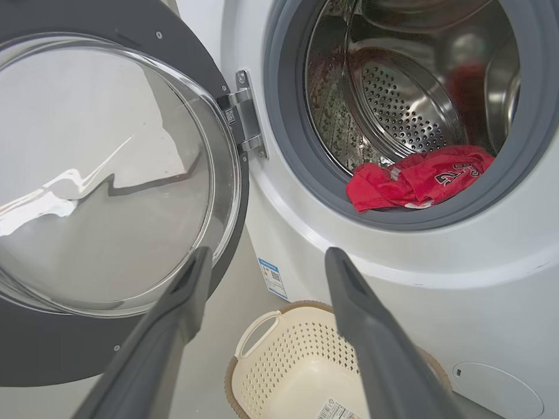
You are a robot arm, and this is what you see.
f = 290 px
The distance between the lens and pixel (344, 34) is 22 inches.
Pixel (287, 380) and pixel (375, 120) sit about 22 inches from each other.
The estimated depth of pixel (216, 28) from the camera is 15 inches.
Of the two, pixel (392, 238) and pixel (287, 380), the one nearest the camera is pixel (392, 238).
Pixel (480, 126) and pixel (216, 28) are 20 inches apart.
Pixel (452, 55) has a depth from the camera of 20 inches.
